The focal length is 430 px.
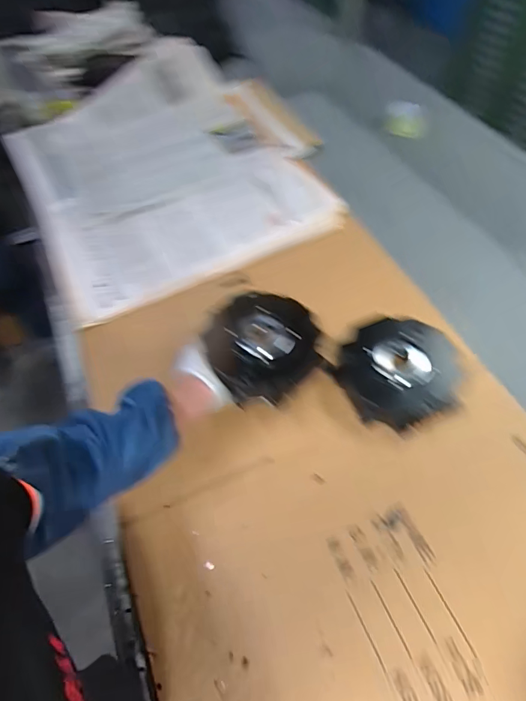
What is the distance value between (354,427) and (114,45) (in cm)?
128.0

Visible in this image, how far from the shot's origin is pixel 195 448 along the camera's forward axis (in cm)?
60.5

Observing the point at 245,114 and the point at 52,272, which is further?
the point at 245,114

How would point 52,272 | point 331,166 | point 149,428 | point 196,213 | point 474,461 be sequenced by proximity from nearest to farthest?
point 149,428
point 474,461
point 52,272
point 196,213
point 331,166

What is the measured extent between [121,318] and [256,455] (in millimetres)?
353

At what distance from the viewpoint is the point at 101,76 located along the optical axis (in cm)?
114.0

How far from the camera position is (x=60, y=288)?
0.789 meters

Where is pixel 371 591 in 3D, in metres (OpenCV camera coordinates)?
(0.129, 0.286, 0.506)

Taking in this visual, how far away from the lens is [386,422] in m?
0.614

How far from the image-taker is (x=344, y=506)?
0.562 meters

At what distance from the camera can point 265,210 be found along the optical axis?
0.876 m

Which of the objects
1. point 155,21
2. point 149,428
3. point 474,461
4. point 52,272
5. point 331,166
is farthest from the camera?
point 155,21

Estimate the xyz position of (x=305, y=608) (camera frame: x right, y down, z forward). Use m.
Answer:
(0.050, 0.304, 0.501)

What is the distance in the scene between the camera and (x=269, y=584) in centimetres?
51.9

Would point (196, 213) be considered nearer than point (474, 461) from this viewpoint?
No

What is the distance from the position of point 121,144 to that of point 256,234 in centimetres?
43.8

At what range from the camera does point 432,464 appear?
23.46 inches

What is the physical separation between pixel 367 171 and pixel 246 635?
0.975 m

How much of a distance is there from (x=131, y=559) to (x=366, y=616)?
0.971 feet

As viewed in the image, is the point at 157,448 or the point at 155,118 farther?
the point at 155,118

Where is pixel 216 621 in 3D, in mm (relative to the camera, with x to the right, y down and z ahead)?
(-55, 319, 502)

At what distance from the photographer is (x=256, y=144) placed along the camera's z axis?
1.010 m

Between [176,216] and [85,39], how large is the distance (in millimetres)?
759
